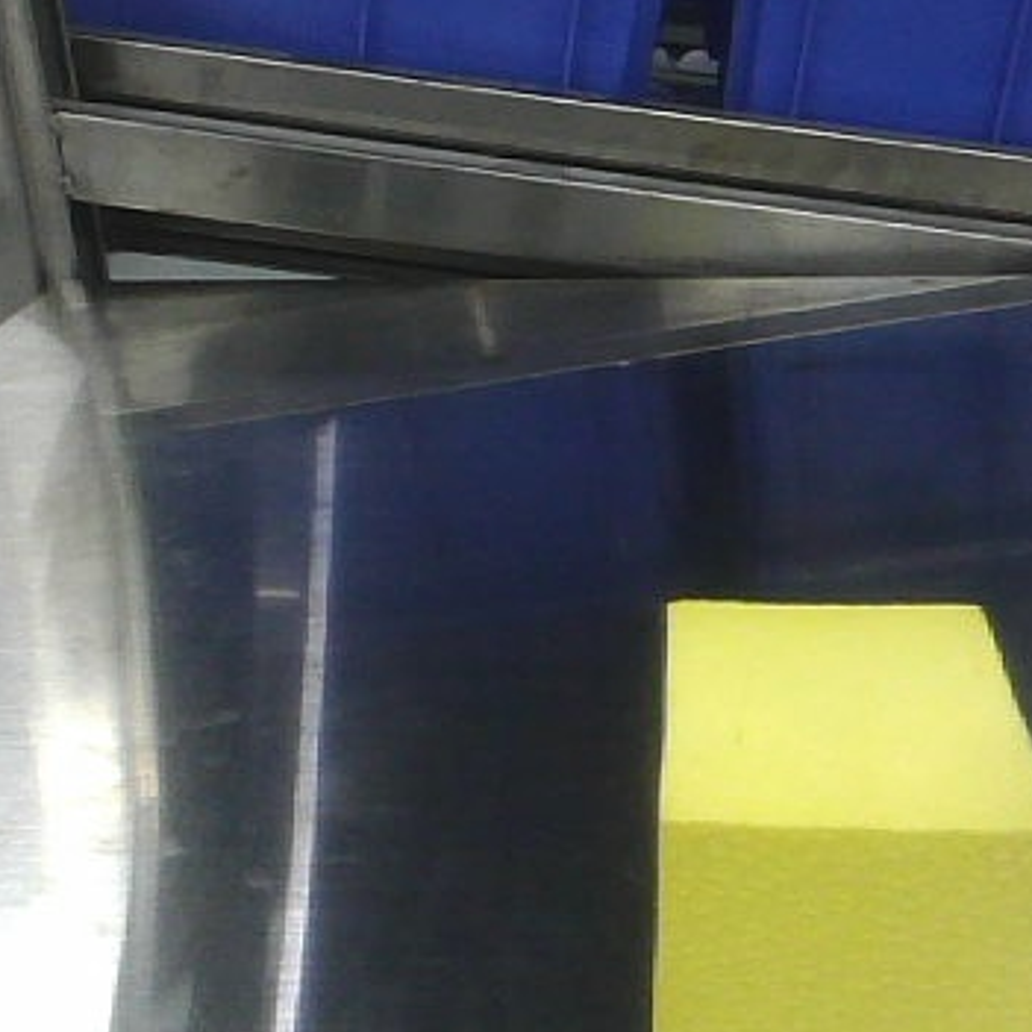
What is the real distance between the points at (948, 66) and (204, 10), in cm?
36.3
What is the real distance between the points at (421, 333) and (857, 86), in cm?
24.4
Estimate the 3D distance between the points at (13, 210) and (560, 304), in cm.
24.9
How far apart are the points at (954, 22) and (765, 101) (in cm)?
9.6
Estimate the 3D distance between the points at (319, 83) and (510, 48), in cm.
9.4
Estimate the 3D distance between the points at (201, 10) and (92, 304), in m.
0.154
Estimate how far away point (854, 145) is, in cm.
69.0
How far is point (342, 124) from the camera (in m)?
0.683
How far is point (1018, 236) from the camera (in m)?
0.693
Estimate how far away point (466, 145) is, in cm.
68.9
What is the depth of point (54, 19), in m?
0.660
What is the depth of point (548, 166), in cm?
69.0
